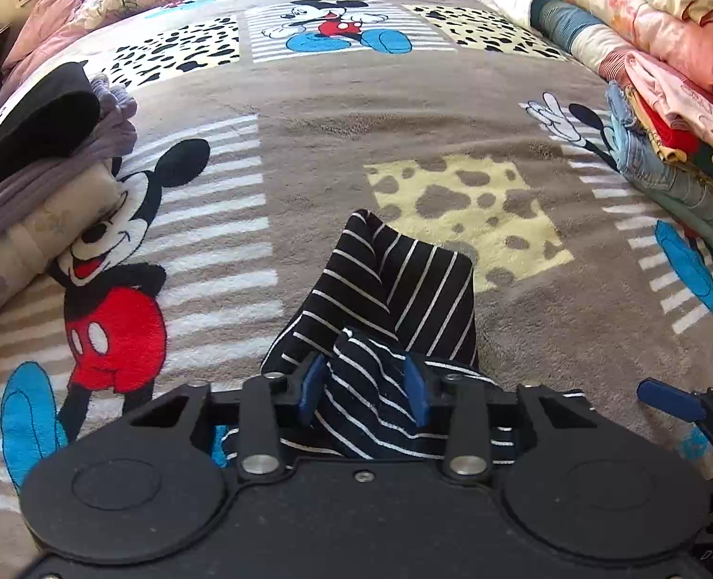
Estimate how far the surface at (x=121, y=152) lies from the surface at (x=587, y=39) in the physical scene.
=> roughly 79.4 cm
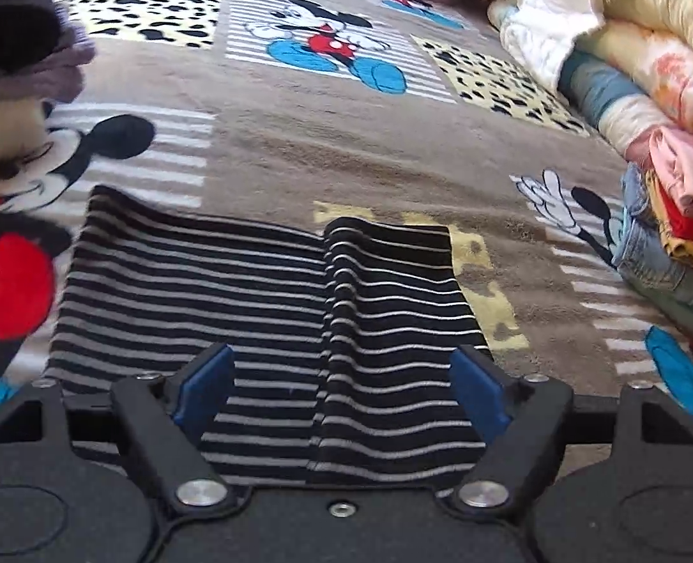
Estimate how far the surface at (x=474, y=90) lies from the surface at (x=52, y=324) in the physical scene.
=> roughly 63.3 cm
